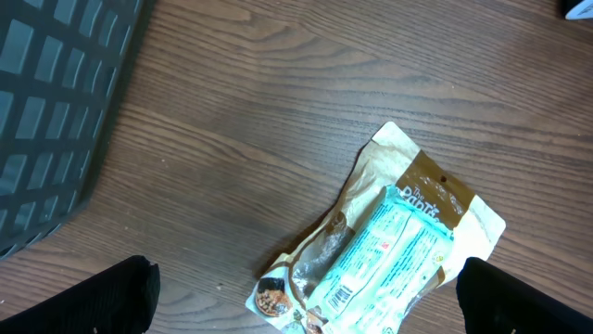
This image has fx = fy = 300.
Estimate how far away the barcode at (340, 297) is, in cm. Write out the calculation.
Physical size: about 2.2 cm
Opposite edges: (333, 307), (348, 288)
Size in pixels = sqrt((348 - 333)^2 + (307 - 288)^2) = 24 px
Distance = focal length * physical size / size in pixels = 300 * 2.2 / 24 = 27.5 cm
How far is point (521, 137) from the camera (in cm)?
30.2
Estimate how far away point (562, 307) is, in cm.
6.4
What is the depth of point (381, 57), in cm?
29.4
